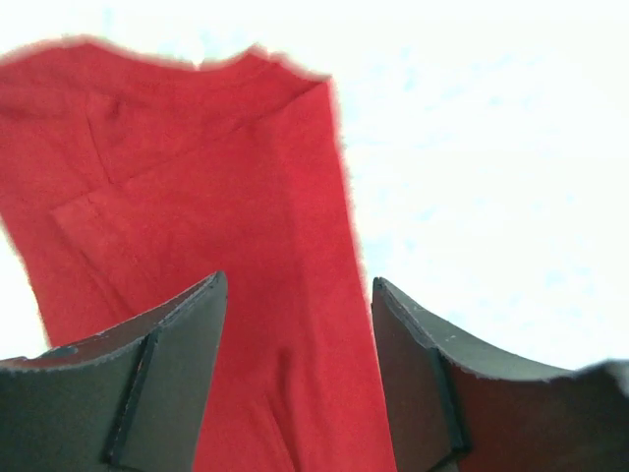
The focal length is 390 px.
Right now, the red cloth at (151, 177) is 8.1 inches from the gripper tips.
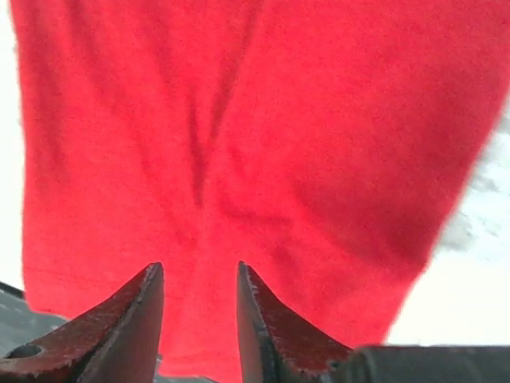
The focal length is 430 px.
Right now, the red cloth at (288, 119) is 3.4 inches from the gripper tips.
